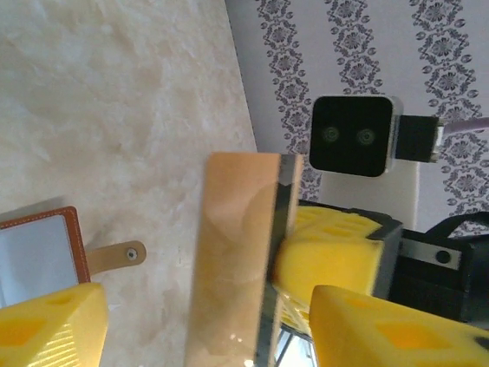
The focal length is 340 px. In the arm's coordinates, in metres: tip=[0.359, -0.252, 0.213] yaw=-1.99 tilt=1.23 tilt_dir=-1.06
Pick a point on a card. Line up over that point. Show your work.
Card: pixel (237, 260)
Going straight down, the gripper lands: left of the picture
Gap right in the picture: about 0.013 m
Gap up in the picture: about 0.012 m
Picture right, in the arm's axes = (cos(yaw), sin(yaw)) = (cos(-1.99), sin(-1.99)) = (-0.407, -0.913)
Picture up, in the arm's axes = (-sin(yaw), cos(yaw)) = (0.913, -0.407)
Move = gap right * picture right + gap up * picture up = 0.013 * (-0.407, -0.913) + 0.012 * (0.913, -0.407) = (0.006, -0.017) m
Goal = tip + move = (0.359, -0.252) + (0.006, -0.017) = (0.365, -0.269) m
Length of the move = sqrt(0.006^2 + (-0.017)^2) = 0.018 m
Lined up before the move (within 0.02 m)? 0.018 < 0.02, so yes
